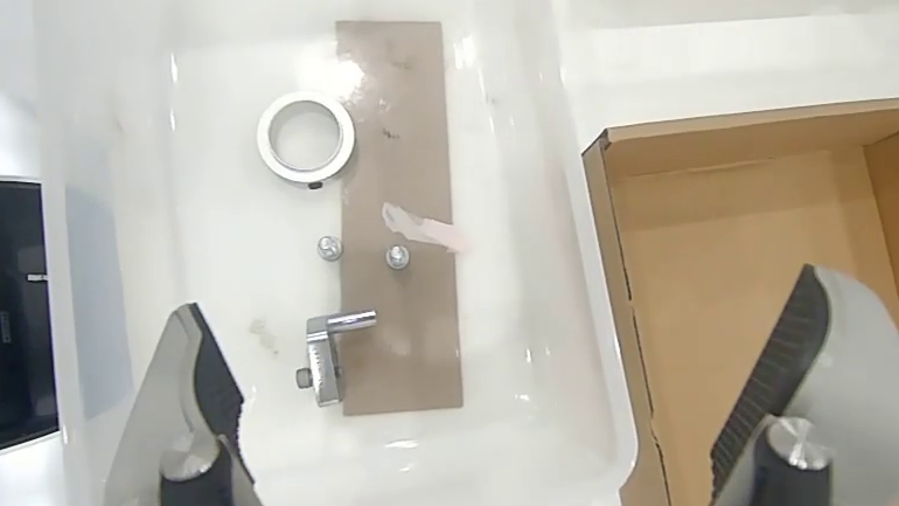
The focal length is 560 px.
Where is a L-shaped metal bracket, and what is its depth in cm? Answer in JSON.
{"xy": [322, 351], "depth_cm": 28.6}
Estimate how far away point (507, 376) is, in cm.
30.3
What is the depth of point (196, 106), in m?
0.293
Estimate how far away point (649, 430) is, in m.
0.251
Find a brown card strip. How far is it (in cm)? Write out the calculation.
Pixel: (396, 147)
Edges: (379, 21), (402, 411)
Size in pixels = sqrt((402 - 379)^2 + (411 - 21)^2) = 391 px
Real size: about 21.7 cm
Distance from the camera = focal length * real size / size in pixels = 560 * 21.7 / 391 = 31.1 cm
